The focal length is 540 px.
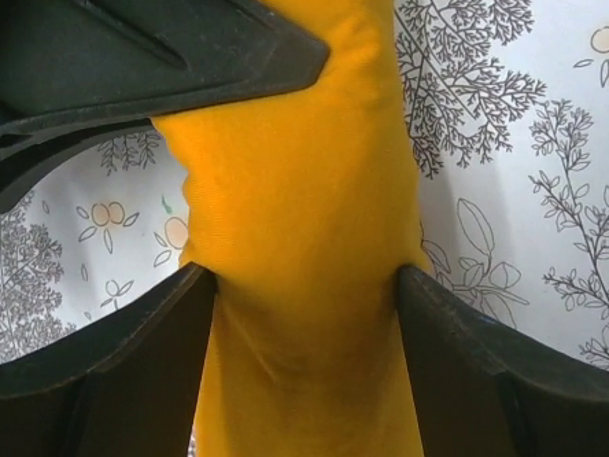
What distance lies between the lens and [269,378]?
0.15m

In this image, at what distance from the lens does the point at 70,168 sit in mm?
225

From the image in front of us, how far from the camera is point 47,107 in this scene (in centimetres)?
13.6

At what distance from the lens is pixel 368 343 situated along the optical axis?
14.7 centimetres

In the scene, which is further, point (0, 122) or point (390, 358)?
point (390, 358)

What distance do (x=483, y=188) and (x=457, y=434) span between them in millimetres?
103

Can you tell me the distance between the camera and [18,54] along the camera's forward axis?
0.13m

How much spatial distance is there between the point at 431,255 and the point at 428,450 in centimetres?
8.4

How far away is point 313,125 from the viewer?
0.14 m

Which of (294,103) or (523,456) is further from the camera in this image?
(294,103)

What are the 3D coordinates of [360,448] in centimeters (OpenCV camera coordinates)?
(1.6, 6.1, 15.1)

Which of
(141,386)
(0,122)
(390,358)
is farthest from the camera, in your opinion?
(390,358)

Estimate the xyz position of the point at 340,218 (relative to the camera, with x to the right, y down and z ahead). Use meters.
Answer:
(0.010, -0.003, 0.140)

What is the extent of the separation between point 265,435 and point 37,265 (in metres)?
0.14

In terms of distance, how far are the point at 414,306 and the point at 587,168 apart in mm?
83

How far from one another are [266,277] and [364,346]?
3.3cm

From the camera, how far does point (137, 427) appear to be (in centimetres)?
8.8

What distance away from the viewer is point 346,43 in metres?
0.14

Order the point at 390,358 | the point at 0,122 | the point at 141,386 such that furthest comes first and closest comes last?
the point at 390,358 > the point at 0,122 > the point at 141,386

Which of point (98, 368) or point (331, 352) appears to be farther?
point (331, 352)

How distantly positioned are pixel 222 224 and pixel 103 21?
5.9 cm

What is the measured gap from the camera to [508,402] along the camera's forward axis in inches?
2.66

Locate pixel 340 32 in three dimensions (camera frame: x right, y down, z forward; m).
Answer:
(0.010, -0.051, 0.138)
